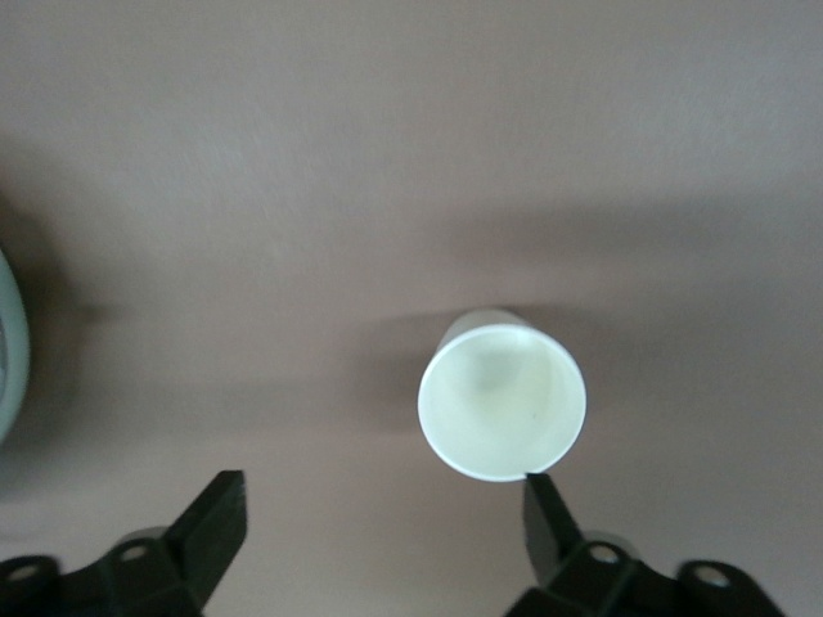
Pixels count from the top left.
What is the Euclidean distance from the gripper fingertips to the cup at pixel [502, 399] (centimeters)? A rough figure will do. approximately 16 centimeters
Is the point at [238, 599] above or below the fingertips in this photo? below
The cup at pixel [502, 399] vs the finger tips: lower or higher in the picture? higher
